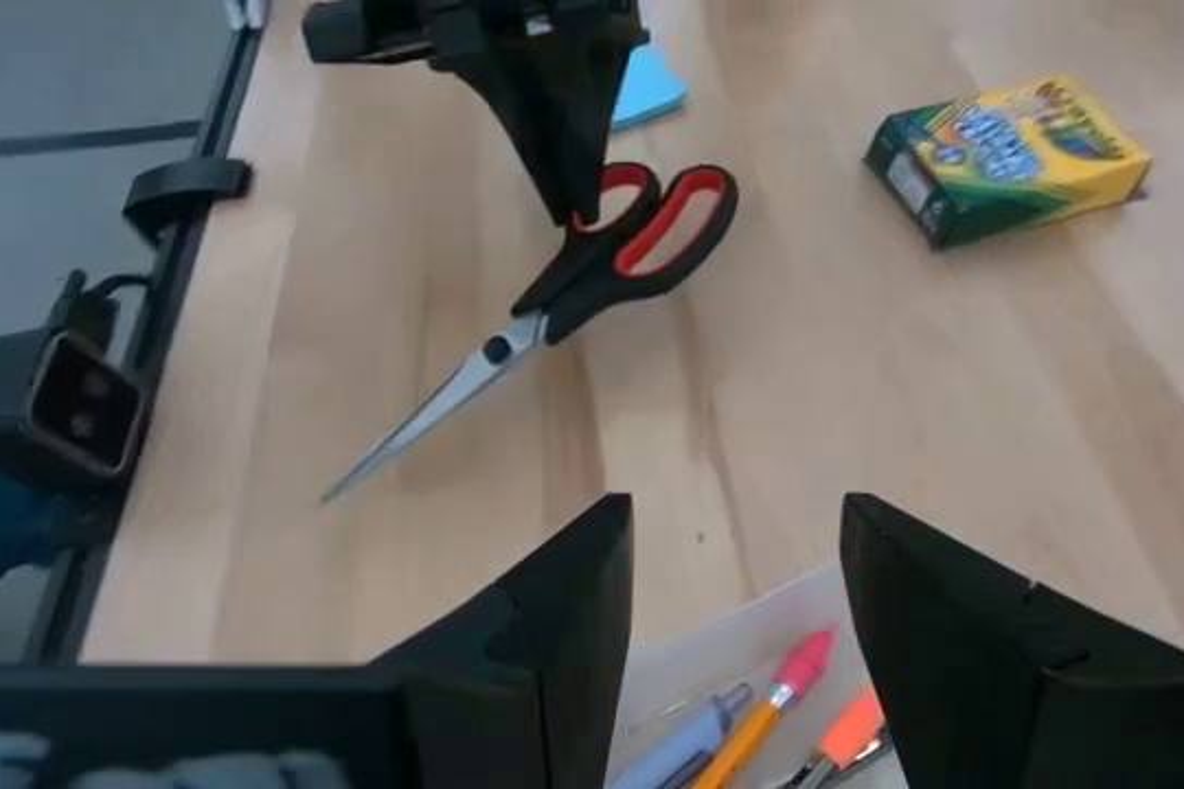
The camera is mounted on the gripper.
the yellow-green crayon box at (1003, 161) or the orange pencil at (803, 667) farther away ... The yellow-green crayon box
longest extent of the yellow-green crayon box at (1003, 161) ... 10.7 centimetres
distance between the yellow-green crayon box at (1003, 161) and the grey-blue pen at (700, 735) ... 28.0 centimetres
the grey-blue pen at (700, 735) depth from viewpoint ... 21.3 centimetres
